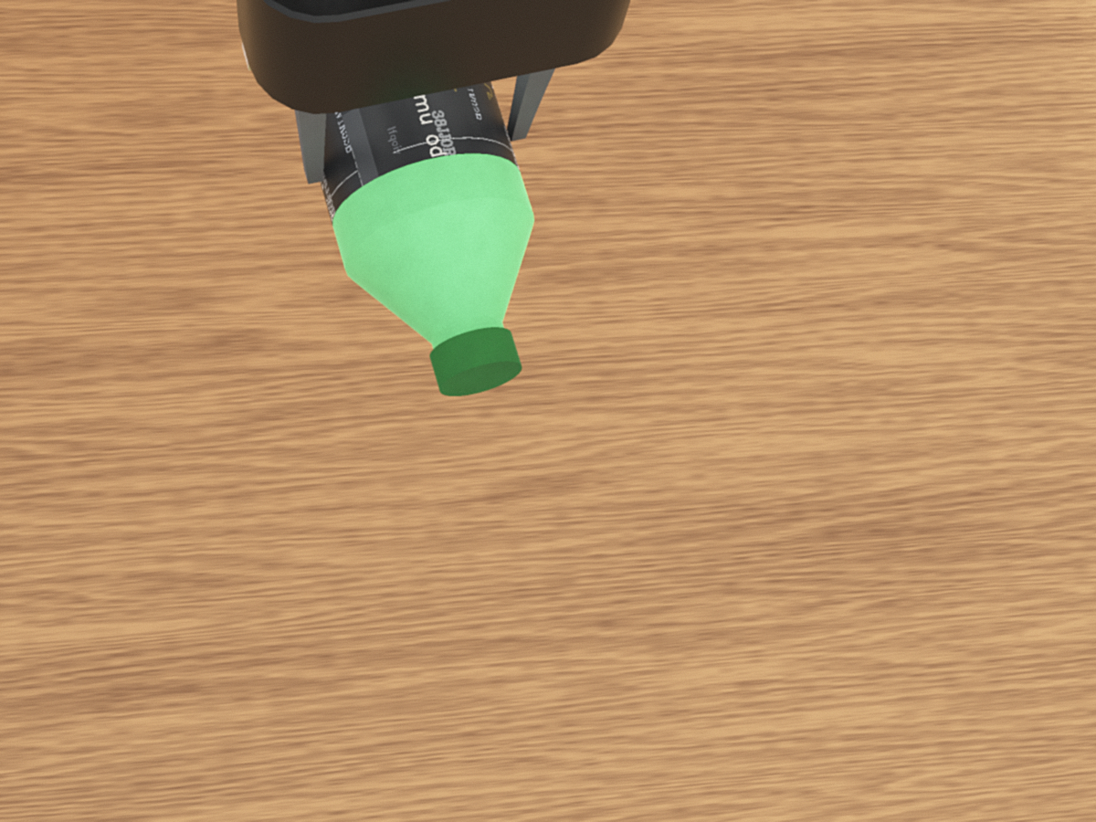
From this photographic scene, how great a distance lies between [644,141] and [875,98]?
0.223 meters

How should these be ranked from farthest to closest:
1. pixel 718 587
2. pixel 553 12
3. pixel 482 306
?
pixel 718 587, pixel 482 306, pixel 553 12

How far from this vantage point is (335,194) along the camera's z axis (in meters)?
0.615

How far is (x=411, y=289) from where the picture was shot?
0.604 meters

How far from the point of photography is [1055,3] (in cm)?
166.7

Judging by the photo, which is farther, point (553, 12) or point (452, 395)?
point (452, 395)

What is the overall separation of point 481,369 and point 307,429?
85.3 cm

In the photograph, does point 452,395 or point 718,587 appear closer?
point 452,395

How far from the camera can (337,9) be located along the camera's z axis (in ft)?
1.561

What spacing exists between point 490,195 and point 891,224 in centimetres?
102.5

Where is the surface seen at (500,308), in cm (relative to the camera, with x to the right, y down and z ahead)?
(-1.7, -3.6, 61.3)

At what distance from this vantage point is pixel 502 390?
1.470 metres

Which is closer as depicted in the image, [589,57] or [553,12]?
[553,12]

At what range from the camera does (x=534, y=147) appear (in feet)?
5.071

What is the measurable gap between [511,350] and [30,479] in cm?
88.5

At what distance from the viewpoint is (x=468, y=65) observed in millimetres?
521

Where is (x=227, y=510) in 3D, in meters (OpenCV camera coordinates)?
(-0.256, 0.079, 1.407)

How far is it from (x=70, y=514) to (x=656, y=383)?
49.1cm

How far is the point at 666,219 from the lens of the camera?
1.541 m

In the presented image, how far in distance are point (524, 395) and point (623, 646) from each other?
0.739 ft

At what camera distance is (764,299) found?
1.529 metres

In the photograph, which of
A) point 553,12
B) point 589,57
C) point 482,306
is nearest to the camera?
point 553,12

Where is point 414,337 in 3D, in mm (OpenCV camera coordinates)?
(-112, -62, 1475)
